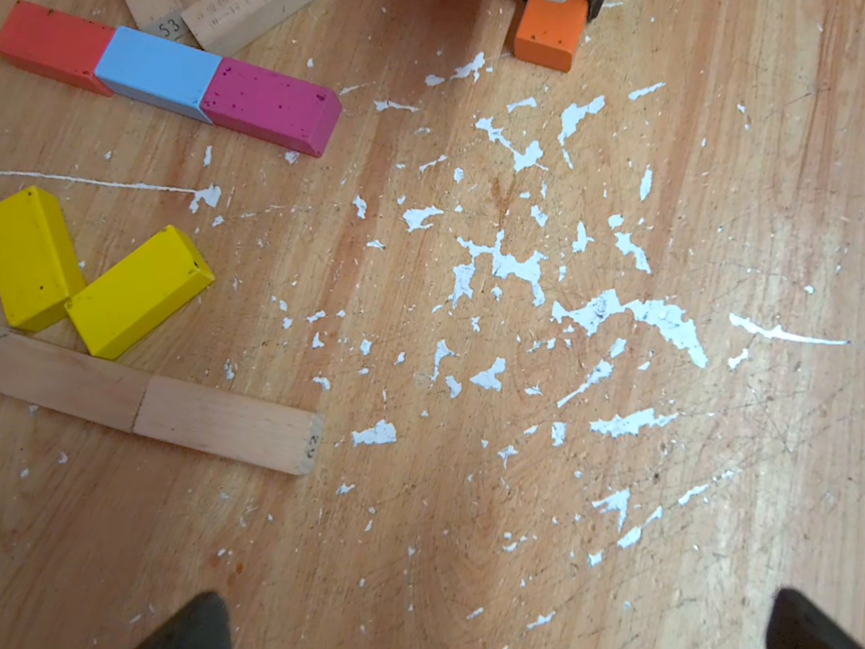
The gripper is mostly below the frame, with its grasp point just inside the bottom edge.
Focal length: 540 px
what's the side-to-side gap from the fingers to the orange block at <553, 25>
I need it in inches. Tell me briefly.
It's 1.1 inches to the right.

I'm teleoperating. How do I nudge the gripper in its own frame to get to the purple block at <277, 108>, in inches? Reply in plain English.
4.2 inches to the left, 2.1 inches up and 8.3 inches forward in the gripper frame.

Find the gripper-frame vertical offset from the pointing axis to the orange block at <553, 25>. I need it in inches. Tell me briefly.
Nudge it 3.4 inches up.

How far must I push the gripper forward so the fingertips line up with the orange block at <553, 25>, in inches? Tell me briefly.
Estimated 9.1 inches.

